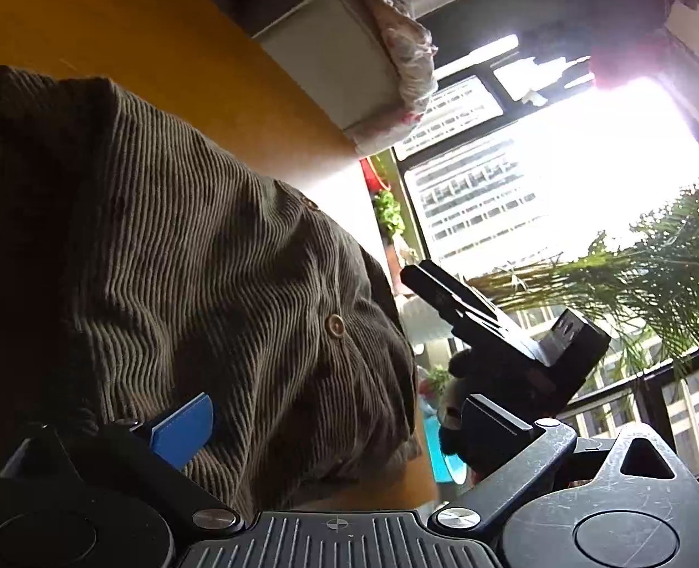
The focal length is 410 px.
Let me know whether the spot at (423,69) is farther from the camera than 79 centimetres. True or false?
False
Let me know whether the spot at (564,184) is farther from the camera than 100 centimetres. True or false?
True
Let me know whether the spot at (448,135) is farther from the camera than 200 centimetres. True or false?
True
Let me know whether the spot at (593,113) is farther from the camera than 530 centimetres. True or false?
False
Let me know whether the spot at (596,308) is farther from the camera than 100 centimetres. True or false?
True
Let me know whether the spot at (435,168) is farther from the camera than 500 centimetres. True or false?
False
